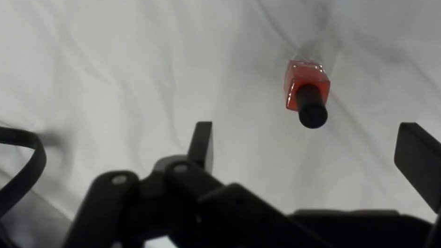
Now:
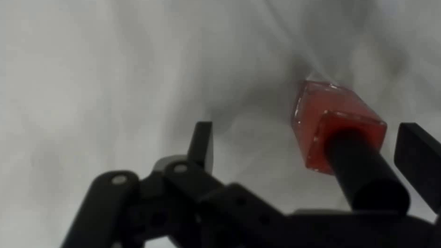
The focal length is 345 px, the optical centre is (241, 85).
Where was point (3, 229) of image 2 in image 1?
[104, 149]
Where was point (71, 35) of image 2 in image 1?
[149, 32]
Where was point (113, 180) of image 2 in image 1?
on the gripper
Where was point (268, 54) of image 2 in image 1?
[267, 44]
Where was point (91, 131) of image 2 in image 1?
[159, 90]
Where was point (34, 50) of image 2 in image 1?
[127, 41]
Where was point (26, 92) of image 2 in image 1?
[122, 65]
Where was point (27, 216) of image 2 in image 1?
[119, 142]
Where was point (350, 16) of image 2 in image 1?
[317, 20]
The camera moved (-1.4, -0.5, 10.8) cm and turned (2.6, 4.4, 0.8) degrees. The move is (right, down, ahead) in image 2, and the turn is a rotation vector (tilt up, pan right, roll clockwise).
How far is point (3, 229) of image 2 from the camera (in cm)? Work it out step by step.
Match in image 1: (104, 149)
Lens distortion: small
With the camera's turn undone = (104, 149) rotated by (-2.6, -4.4, -0.8) degrees = (72, 170)
Parallax in x = 72 - 3 = 69 px
Pixels from centre = 72 - 241 = -169 px
Depth = (focal length * move right - pixels from centre * move ahead) / parallax = (345 * (-1.4) - (-169) * 10.8) / 69 = (-483 - (-1825.2)) / 69 = 1342.2 / 69 = 19.5 cm
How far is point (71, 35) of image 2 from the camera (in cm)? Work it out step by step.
Match in image 1: (149, 32)
Lens distortion: small
With the camera's turn undone = (149, 32) rotated by (-2.6, -4.4, -0.8) degrees = (120, 48)
Parallax in x = 120 - 71 = 49 px
Pixels from centre = 120 - 241 = -121 px
Depth = (focal length * move right - pixels from centre * move ahead) / parallax = (345 * (-1.4) - (-121) * 10.8) / 49 = (-483 - (-1306.8)) / 49 = 823.8 / 49 = 16.8 cm
